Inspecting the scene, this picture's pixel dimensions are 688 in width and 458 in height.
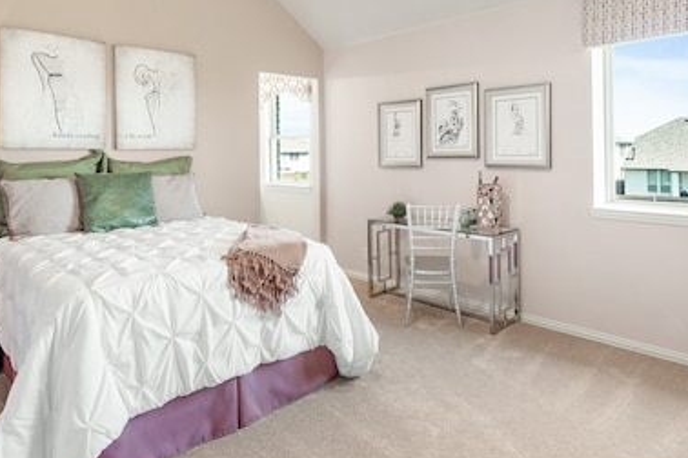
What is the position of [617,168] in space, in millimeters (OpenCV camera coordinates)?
(1936, -441, 3489)

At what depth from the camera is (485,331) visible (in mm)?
3730

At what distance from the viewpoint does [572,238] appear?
3591 millimetres

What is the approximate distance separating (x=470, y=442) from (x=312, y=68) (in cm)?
394

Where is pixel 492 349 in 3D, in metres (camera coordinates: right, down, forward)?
(0.97, 0.77, 3.39)

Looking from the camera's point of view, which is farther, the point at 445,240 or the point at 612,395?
the point at 445,240

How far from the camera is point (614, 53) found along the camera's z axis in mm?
3354

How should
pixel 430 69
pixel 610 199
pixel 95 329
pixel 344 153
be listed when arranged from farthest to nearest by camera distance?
pixel 344 153 > pixel 430 69 > pixel 610 199 > pixel 95 329

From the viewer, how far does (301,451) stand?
2.30 meters

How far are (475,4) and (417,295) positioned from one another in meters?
2.51

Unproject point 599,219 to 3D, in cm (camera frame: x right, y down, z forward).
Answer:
(175, -8, 343)

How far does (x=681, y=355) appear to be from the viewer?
3.14m

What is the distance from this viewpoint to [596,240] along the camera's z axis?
136 inches

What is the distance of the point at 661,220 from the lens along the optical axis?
123 inches

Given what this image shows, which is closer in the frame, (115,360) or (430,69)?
(115,360)

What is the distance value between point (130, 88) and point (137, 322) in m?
2.47

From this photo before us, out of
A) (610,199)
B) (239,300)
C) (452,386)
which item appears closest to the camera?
(239,300)

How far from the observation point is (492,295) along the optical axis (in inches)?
143

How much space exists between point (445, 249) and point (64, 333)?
2978mm

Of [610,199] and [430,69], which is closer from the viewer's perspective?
[610,199]

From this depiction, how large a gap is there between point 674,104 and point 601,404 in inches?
77.0

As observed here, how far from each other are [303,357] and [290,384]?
5.7 inches

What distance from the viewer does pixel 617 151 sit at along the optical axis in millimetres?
3467
